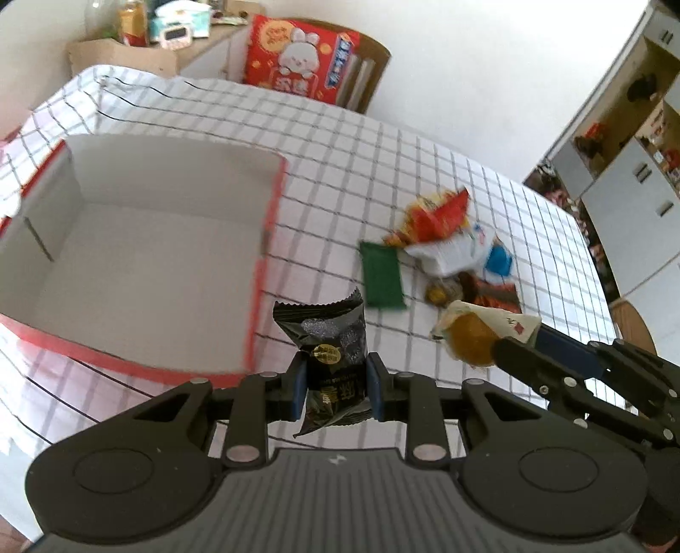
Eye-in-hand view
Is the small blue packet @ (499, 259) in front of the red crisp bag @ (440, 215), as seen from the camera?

No.

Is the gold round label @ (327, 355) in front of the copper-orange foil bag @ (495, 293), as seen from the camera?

Yes.

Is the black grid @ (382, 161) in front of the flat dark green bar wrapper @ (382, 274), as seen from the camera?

No.

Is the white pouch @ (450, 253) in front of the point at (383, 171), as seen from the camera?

Yes.

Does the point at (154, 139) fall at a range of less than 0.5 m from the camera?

Yes.

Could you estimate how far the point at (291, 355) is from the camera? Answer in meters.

0.305

